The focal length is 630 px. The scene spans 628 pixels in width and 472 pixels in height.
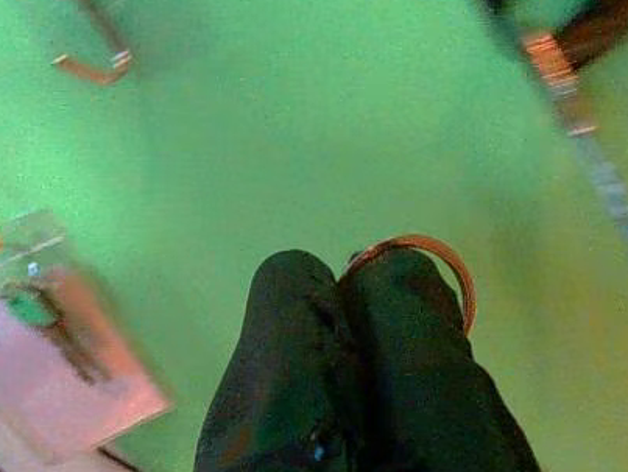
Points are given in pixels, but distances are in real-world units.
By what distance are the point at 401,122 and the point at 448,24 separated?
24 mm

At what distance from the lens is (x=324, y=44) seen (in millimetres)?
123

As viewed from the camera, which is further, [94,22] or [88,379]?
[88,379]

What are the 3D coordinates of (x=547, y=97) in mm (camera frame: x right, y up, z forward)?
(40, 24, 110)

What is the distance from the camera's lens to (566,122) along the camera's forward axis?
0.111 m

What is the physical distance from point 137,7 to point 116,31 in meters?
0.011

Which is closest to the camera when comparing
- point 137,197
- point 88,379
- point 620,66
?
point 620,66

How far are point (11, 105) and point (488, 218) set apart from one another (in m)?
0.140

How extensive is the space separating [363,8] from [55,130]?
0.357 feet

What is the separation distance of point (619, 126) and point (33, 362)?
218 millimetres

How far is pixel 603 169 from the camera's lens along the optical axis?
11.4cm

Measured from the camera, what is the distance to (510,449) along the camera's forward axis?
0.212ft

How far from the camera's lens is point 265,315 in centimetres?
7.8

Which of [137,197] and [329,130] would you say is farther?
[137,197]

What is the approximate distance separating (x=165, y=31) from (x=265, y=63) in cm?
2.5

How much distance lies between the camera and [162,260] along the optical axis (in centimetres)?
20.4

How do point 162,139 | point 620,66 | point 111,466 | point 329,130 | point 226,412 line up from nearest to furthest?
point 226,412 < point 620,66 < point 329,130 < point 162,139 < point 111,466

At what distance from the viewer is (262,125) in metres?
0.144

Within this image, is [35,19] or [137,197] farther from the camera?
[137,197]

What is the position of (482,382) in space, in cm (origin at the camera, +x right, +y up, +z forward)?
(1.8, -1.6, 7.0)

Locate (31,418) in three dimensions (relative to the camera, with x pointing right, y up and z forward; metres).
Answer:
(-0.115, -0.074, 0.254)

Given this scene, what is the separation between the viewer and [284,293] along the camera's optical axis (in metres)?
0.081

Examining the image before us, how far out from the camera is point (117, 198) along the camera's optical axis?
0.191 m
